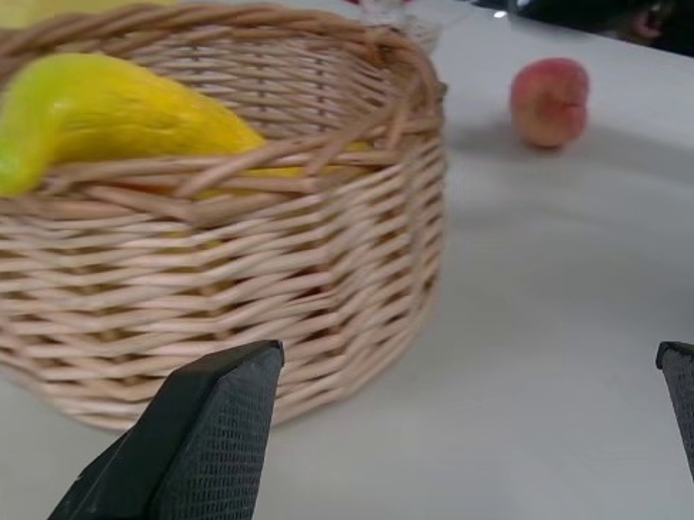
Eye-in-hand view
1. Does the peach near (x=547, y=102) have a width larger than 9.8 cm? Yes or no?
no
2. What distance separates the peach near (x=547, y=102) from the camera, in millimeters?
384 mm
